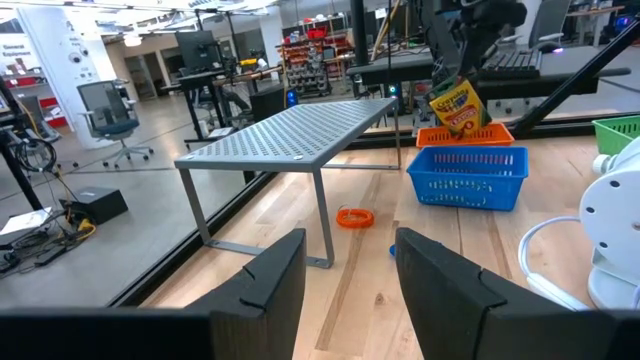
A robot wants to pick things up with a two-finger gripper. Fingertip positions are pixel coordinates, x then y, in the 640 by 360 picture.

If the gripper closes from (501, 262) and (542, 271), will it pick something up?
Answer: Yes

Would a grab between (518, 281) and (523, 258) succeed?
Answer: No

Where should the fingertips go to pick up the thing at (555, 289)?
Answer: [[506, 289], [538, 293]]

